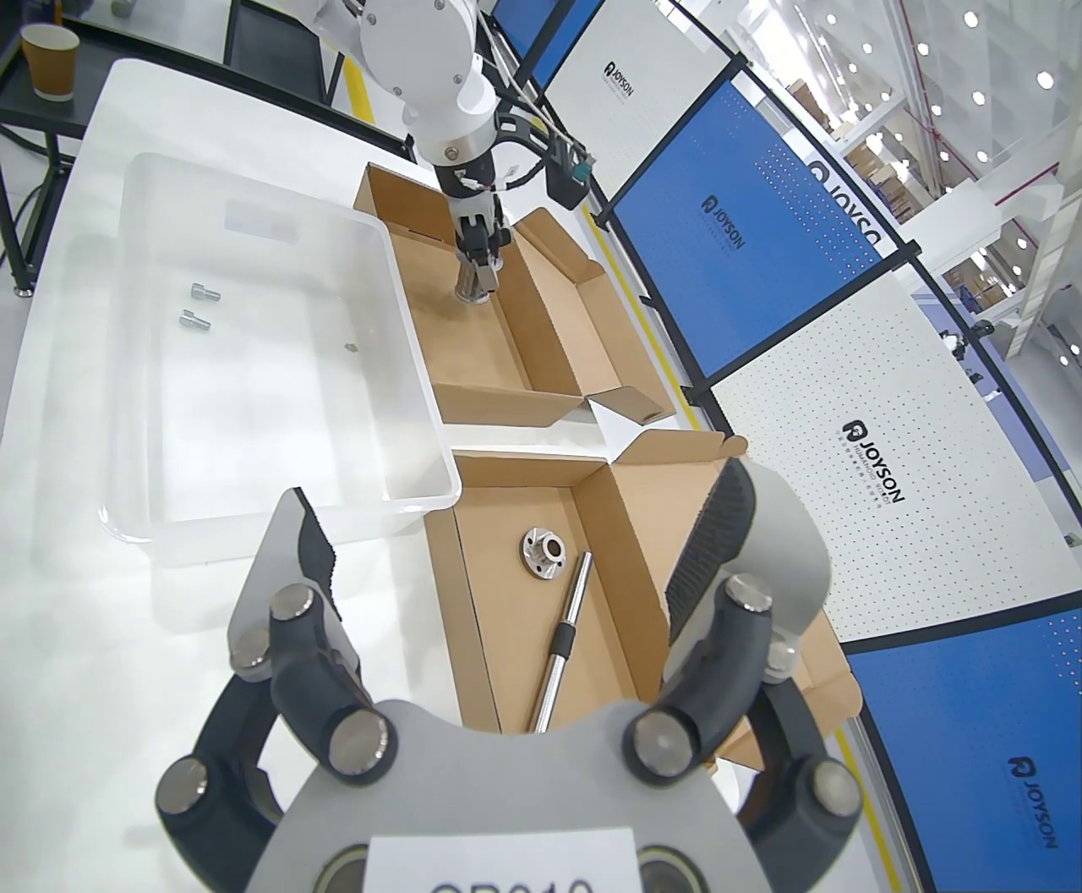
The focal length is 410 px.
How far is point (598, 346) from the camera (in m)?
0.69
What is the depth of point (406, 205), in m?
0.55
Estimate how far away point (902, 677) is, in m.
1.51
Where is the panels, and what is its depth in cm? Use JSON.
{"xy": [811, 407], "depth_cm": 188.6}
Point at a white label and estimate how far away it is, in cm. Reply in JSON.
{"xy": [509, 862], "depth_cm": 4.6}
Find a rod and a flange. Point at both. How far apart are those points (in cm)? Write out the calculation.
Rod: at (566, 631), depth ≈ 37.7 cm
Flange: at (543, 554), depth ≈ 41.1 cm
Offset across the image ≈ 6.5 cm
Depth offset = 41.1 − 37.7 = 3.4 cm
Total distance = √(offset across the image² + depth offset²) = √(6.5² + 3.4²) = 7.3 cm
